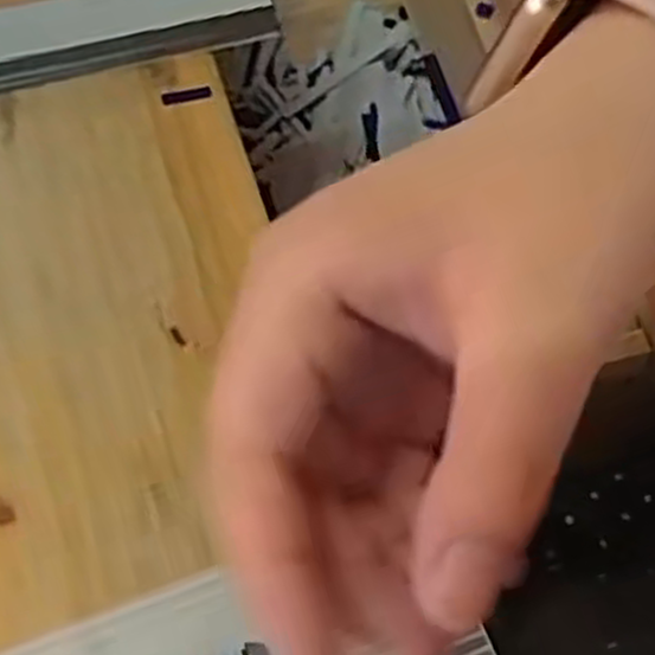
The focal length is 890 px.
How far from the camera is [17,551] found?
0.216 metres

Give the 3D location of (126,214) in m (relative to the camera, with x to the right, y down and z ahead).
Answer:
(-0.055, -0.030, 0.268)

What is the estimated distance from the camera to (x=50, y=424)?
23.5cm

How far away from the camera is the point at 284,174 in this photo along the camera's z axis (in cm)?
47.3

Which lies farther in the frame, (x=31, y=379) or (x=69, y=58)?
(x=69, y=58)

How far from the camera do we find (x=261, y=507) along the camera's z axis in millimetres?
151

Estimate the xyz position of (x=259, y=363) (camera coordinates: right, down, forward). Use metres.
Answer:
(-0.011, 0.007, 0.156)

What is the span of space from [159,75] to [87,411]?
0.384 ft

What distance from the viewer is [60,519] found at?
0.720 feet

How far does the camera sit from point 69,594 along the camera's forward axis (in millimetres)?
208

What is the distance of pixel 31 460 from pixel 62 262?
60 mm

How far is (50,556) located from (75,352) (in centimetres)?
5.6

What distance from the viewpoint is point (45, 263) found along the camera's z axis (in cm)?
26.3

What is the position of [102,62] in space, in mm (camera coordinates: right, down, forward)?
(-67, -79, 300)

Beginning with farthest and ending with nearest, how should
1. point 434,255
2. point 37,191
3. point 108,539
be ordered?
1. point 37,191
2. point 108,539
3. point 434,255

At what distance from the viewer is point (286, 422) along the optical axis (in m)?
0.155

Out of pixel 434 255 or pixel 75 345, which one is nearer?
pixel 434 255

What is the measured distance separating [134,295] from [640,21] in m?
0.145

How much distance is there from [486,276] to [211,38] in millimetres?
186

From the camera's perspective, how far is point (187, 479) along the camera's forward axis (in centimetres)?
22.4

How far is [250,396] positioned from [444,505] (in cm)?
3.9

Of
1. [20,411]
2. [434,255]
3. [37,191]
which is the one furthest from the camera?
[37,191]
